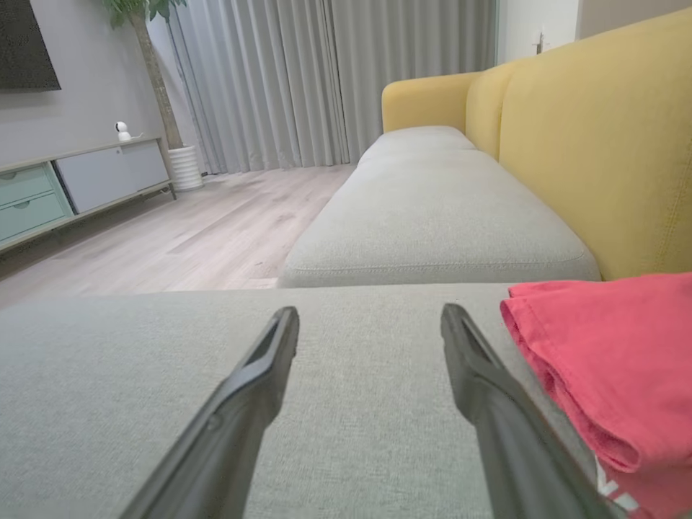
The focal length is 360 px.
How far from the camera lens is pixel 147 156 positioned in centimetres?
278.1

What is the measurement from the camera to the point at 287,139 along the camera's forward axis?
3795 mm

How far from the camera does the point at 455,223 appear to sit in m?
0.655

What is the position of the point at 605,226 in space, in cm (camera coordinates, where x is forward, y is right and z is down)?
(58.5, 44.4, -5.7)

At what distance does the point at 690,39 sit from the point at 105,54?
3483 mm

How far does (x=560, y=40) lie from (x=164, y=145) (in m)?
2.837

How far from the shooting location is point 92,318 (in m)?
0.462

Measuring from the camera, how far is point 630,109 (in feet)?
1.734

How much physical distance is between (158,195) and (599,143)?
3484mm

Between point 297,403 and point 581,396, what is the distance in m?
0.191

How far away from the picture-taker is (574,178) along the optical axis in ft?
2.368

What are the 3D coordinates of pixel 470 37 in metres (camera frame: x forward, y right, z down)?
(3.118, 1.069, -1.901)

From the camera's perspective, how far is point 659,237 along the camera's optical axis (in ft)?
1.581

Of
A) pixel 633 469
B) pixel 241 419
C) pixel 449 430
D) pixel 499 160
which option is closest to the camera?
pixel 241 419

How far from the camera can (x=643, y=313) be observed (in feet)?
0.756

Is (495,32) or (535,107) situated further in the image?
(495,32)

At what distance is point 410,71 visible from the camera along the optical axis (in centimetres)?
330.6

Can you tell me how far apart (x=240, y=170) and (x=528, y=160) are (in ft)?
11.441

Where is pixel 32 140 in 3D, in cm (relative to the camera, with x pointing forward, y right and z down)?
(223.5, -189.7, -71.6)

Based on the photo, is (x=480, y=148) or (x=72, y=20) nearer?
(x=480, y=148)

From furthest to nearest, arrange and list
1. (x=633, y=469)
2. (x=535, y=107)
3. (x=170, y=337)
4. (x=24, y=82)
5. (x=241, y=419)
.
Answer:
(x=24, y=82) → (x=535, y=107) → (x=170, y=337) → (x=633, y=469) → (x=241, y=419)

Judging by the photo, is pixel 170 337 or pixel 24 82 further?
pixel 24 82

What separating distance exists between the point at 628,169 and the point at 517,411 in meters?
0.635
